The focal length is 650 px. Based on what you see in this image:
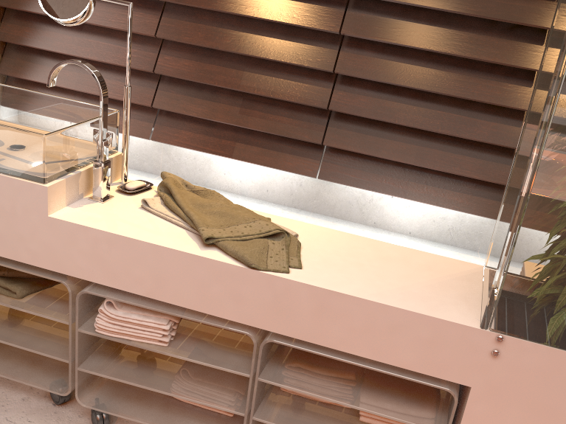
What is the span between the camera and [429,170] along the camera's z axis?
3390 millimetres

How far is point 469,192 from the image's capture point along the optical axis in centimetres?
333

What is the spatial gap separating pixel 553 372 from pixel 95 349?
1207 millimetres

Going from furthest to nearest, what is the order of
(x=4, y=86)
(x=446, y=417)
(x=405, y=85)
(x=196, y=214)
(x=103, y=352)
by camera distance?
1. (x=405, y=85)
2. (x=4, y=86)
3. (x=103, y=352)
4. (x=196, y=214)
5. (x=446, y=417)

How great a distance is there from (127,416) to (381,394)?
70 centimetres

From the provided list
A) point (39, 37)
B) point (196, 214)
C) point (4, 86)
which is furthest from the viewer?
point (39, 37)

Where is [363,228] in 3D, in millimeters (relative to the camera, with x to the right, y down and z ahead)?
(451, 91, 3649)

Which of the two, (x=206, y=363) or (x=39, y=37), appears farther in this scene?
(x=39, y=37)

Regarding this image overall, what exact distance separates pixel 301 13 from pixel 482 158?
3.80 feet

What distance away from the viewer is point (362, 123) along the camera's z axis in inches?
134

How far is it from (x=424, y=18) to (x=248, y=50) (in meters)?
0.90

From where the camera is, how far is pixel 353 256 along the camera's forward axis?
1.67 m

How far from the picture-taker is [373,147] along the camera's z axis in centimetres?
337

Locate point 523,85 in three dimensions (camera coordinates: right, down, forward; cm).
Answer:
(115, -60, 309)

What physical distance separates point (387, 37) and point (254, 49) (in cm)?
69

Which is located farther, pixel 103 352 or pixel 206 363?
pixel 103 352

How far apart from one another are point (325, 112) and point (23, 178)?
6.75 ft

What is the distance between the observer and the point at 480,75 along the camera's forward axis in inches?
124

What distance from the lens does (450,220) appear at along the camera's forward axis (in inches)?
139

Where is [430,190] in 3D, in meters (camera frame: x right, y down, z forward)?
(0.77, -0.11, 3.37)

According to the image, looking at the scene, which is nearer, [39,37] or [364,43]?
[364,43]

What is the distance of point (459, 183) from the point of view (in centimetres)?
335

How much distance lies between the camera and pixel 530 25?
2.95 m
